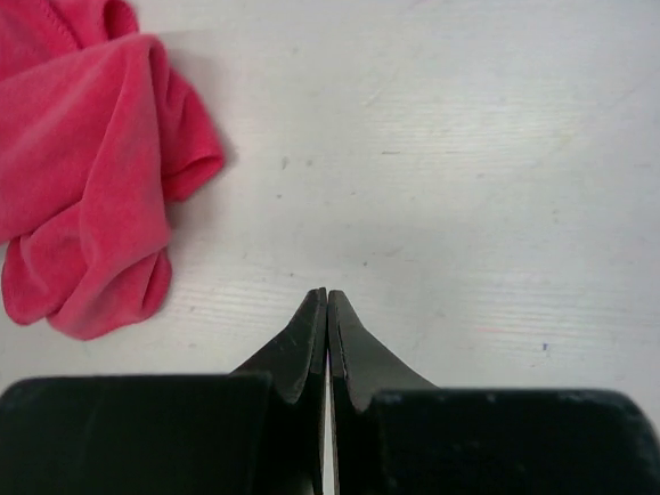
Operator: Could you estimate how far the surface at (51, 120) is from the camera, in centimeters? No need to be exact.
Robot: The surface at (51, 120) lies at roughly 25 cm from the camera.
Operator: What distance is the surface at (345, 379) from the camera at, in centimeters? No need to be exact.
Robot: Relative to the camera, the surface at (345, 379) sits at a depth of 8 cm.
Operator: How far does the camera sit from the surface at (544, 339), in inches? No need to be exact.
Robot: The camera sees the surface at (544, 339) at a depth of 10 in.
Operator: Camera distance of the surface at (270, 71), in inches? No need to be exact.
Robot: The distance between the lens and the surface at (270, 71) is 10 in.
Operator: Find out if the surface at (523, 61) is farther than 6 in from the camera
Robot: yes
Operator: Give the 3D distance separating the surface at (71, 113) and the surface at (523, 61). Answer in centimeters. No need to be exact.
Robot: The direct distance between the surface at (71, 113) and the surface at (523, 61) works out to 25 cm.
